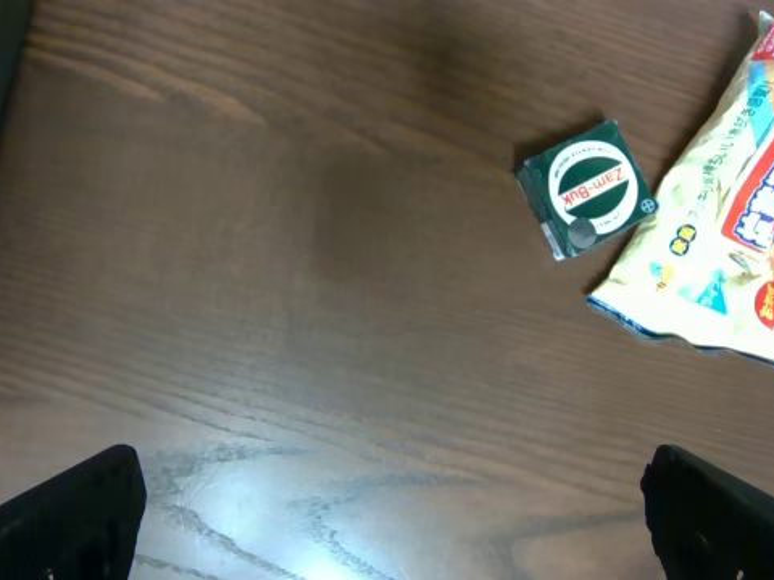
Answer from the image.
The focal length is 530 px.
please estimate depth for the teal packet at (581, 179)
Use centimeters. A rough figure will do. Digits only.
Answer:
30
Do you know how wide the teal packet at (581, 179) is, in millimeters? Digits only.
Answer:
65
